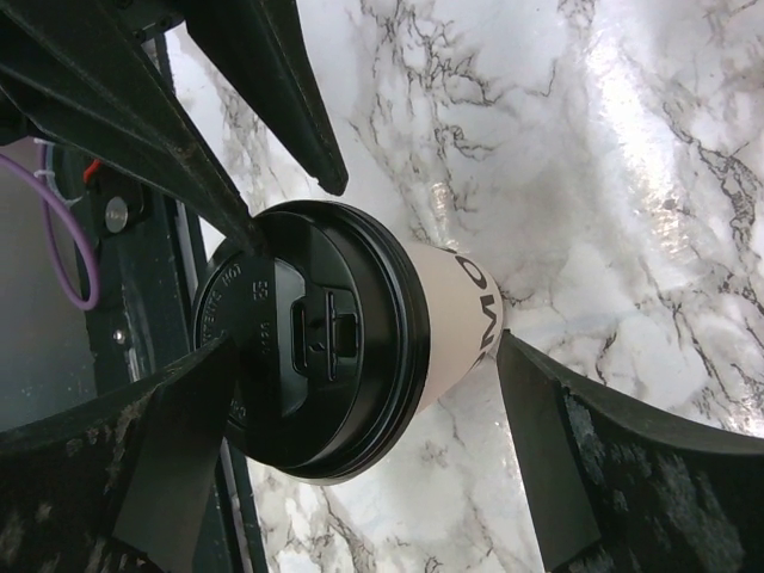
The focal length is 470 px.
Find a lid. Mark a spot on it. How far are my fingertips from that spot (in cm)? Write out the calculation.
Where the fingertips would meet: at (366, 351), depth ≈ 14.9 cm
Lid: at (325, 316), depth ≈ 13.3 cm
Forward = object depth − fingertip depth = 13.3 − 14.9 = -1.6 cm
Right of the fingertips ≈ -1.1 cm
Down from the fingertips ≈ -1.2 cm
Total distance = √(forward² + right² + down²) = √((-1.6)² + (-1.1)² + (-1.2)²) = 2.3 cm
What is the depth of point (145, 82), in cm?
10.4
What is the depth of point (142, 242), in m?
0.378
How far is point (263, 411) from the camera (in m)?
0.144
